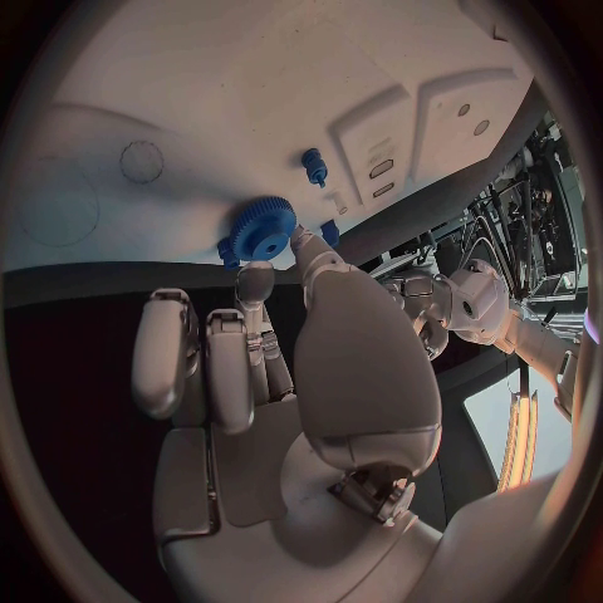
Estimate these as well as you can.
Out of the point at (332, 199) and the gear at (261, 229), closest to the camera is the gear at (261, 229).
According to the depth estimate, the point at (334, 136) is 3.5 in from the camera.
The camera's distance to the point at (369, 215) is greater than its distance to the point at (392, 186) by 2.8 in.
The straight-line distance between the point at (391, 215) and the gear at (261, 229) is 9.1 in.
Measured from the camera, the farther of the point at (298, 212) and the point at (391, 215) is the point at (391, 215).
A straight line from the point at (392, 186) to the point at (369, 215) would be 2.8 in long.
